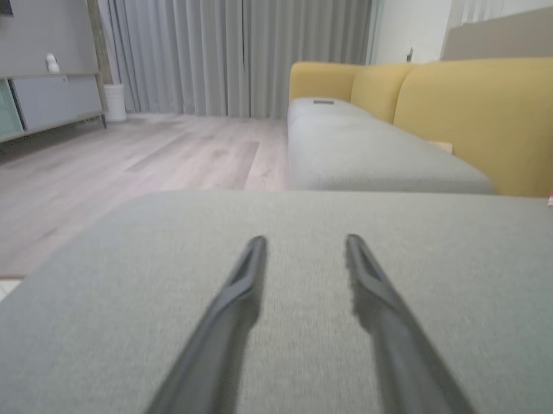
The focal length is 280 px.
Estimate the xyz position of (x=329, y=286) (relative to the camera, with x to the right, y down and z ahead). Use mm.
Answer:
(55, 83, 285)

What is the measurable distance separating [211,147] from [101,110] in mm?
1278

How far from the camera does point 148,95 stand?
12.576 feet

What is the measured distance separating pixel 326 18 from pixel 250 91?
127.4cm

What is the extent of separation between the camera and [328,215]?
425mm

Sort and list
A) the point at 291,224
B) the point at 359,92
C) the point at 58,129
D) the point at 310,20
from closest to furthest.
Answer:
the point at 291,224
the point at 359,92
the point at 58,129
the point at 310,20

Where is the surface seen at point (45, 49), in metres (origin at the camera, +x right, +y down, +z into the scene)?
(-1.979, -1.360, 2.553)

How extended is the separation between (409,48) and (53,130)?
3245mm

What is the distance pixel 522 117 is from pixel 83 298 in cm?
103.9

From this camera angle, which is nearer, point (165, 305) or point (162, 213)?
point (165, 305)

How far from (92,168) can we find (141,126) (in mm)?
1412

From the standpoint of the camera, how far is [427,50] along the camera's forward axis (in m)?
1.917

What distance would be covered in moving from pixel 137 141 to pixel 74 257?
2.384m

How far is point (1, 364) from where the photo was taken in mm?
227

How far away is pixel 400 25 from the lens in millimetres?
2415

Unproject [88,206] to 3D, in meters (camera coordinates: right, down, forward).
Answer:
(-0.834, -0.003, 1.322)

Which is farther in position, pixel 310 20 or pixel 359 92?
pixel 310 20

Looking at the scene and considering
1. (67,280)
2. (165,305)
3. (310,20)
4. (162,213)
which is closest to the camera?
(165,305)

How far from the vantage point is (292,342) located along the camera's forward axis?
0.232 m

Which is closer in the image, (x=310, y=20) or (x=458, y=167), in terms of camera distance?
(x=458, y=167)

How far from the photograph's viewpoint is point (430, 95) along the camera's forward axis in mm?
1255

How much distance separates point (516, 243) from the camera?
0.346 meters

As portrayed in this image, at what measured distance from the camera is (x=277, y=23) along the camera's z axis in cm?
344.5
